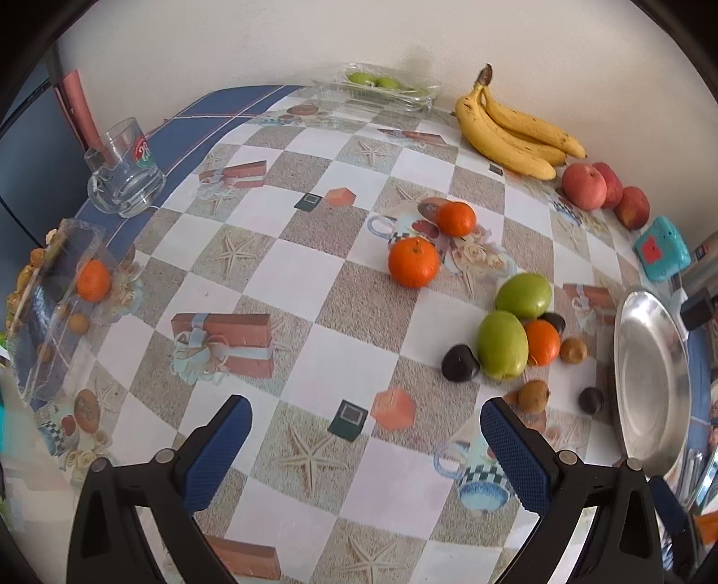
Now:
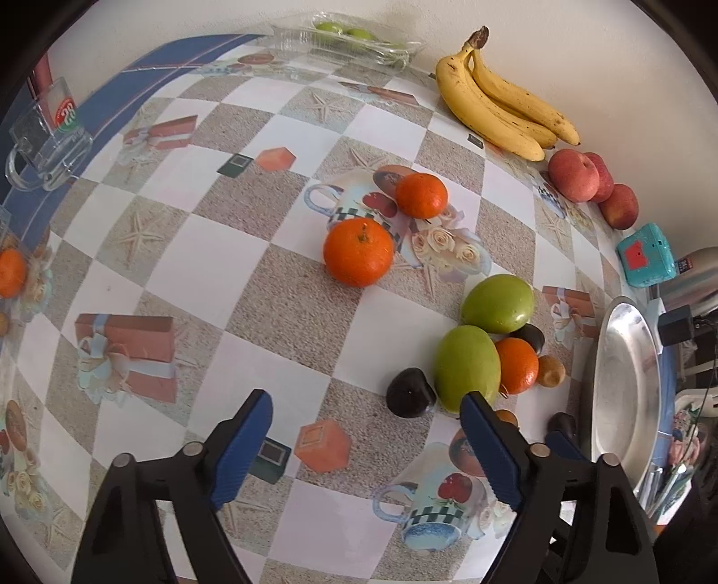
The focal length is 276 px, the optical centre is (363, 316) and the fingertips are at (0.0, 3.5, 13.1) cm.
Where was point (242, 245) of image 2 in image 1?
[324, 262]
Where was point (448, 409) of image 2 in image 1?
[490, 374]
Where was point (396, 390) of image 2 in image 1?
[448, 360]
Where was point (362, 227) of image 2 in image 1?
[416, 243]
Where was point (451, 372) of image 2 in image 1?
[490, 346]
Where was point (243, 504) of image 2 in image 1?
[323, 462]
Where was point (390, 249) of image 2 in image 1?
[437, 261]
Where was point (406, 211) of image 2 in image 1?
[445, 232]
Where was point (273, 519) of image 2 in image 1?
[348, 475]
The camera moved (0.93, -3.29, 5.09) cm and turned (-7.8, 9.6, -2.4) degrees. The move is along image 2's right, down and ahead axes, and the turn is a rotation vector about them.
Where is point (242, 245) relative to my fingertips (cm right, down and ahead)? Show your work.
Match in image 1: (324, 262)
Lens distortion: too large to triangulate
Depth ≈ 15.9 cm
Right of the camera ≈ -7.7 cm
Down from the camera ≈ -4.5 cm
Offset = (right, down, depth) - fingertips = (-7.7, -4.5, 15.9) - (0.0, 3.5, 13.1) = (-7.7, -8.0, 2.8) cm
Would closing now pinch that exact spot? no
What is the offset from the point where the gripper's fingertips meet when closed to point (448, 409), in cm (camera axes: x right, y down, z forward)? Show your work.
Match in image 1: (490, 374)
Lens distortion: small
With the camera's turn undone = (490, 374) rotated by (7.8, -9.6, 2.4) degrees = (434, 337)
Shift in y = 337 - 409 = -72 px
Pixels from centre = 337 - 316 = 21 px
Depth = (focal length * move down - pixels from centre * move ahead) / shift = (276 * (-3.29) - 21 * 5.09) / (-72) = (-908.04 - 106.89) / (-72) = -1014.93 / (-72) = 14.1 cm
Right of the camera ≈ 4.7 cm
Down from the camera ≈ 5.2 cm
Offset = (right, down, depth) - fingertips = (4.7, 5.2, 14.1) - (0.0, 3.5, 13.1) = (4.7, 1.7, 1.0) cm
Would closing now pinch that exact spot? no
